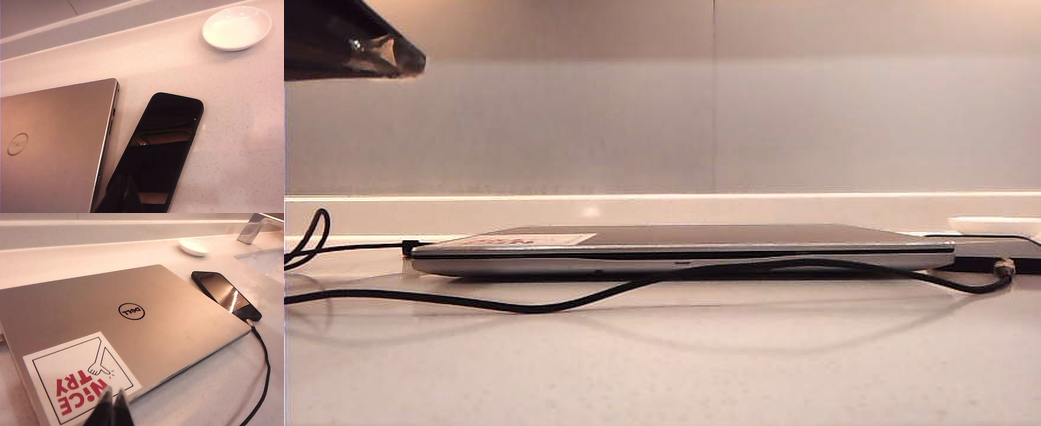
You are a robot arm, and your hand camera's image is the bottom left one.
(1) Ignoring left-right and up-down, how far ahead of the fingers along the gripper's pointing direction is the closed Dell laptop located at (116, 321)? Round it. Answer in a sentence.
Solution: Along where the gripper points, the separation between its tips and the closed Dell laptop located at (116, 321) is 0.19 metres.
